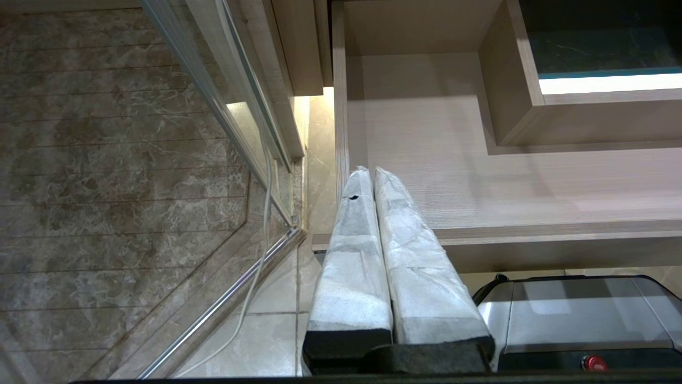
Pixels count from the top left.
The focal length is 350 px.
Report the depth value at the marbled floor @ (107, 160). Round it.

~83 centimeters.

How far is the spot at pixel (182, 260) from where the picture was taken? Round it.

~73 centimeters.

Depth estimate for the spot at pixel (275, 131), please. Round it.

~63 centimeters.

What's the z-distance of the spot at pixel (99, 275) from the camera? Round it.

~72 centimeters.

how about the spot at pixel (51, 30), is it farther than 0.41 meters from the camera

Yes.

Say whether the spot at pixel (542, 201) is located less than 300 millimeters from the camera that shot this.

No.

